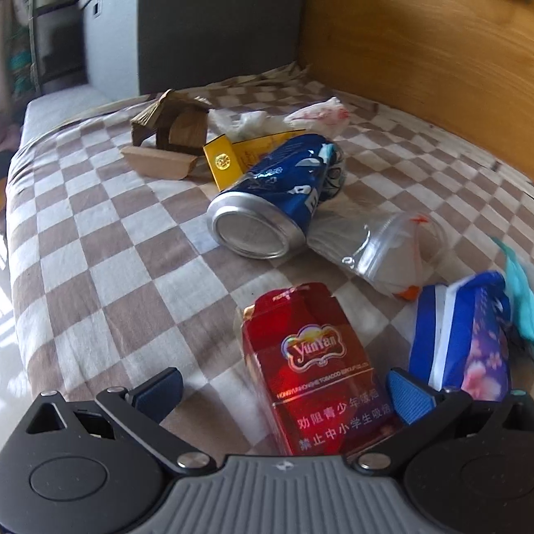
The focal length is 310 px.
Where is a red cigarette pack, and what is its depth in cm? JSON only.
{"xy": [318, 370], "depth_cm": 13.1}
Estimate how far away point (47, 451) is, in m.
0.051
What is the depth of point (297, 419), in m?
0.120
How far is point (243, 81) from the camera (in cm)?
47.9
